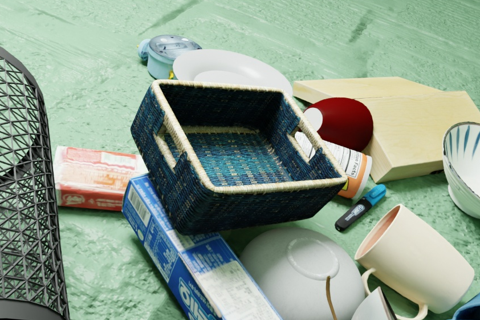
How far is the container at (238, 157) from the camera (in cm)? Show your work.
Opposite edges: (141, 157), (334, 158)
Actual size parallel to the image plane ~ 20.0 cm
Apparent size = sqrt((334 - 141)**2 + (158 - 157)**2) = 193 px
Focal length ~ 520 px
Distance = focal length * actual size / apparent size = 520 * 20.0 / 193 = 53.9 cm
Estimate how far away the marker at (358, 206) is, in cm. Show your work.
Opposite edges: (336, 229), (385, 186)
Actual size parallel to the image plane ~ 8.6 cm
Apparent size = sqrt((385 - 336)**2 + (229 - 186)**2) = 65 px
Distance = focal length * actual size / apparent size = 520 * 8.6 / 65 = 68.8 cm
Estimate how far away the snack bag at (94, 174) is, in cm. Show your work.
Opposite edges: (53, 161), (147, 172)
Actual size parallel to the image plane ~ 10.9 cm
Apparent size = sqrt((147 - 53)**2 + (172 - 161)**2) = 95 px
Distance = focal length * actual size / apparent size = 520 * 10.9 / 95 = 59.7 cm
